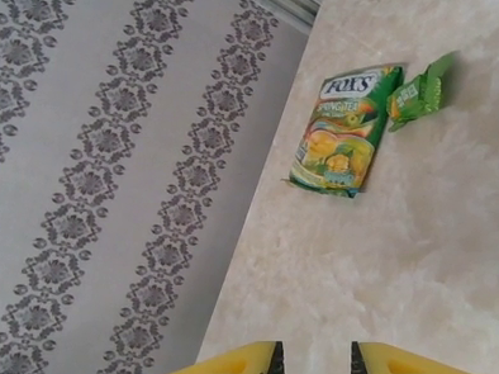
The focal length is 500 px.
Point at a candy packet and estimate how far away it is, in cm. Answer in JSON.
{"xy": [338, 143], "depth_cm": 53.6}
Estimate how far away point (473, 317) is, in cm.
35.4
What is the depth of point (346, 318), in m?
0.462
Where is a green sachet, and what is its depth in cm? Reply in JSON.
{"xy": [418, 99], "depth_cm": 45.7}
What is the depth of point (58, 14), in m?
0.620
